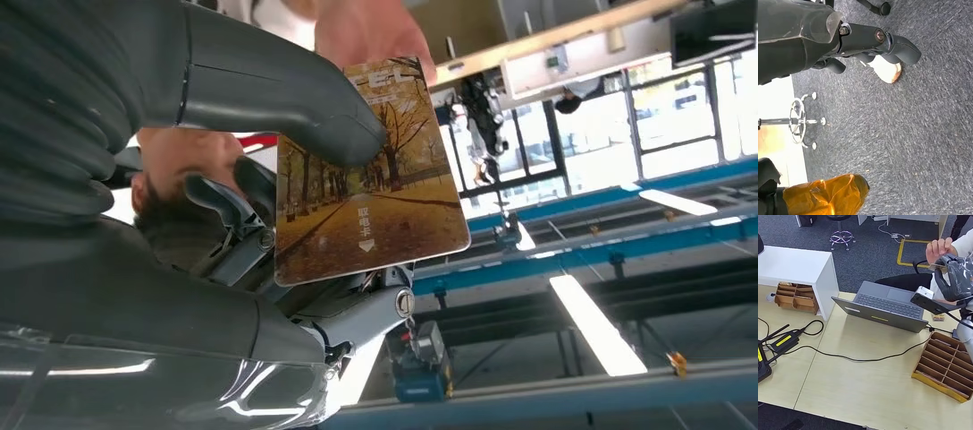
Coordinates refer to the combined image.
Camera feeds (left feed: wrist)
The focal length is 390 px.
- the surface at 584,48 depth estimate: 232.9 cm
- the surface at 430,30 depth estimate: 239.8 cm
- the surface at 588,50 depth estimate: 232.6 cm
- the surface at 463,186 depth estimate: 617.2 cm
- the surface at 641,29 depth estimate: 223.3 cm
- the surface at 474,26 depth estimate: 235.7 cm
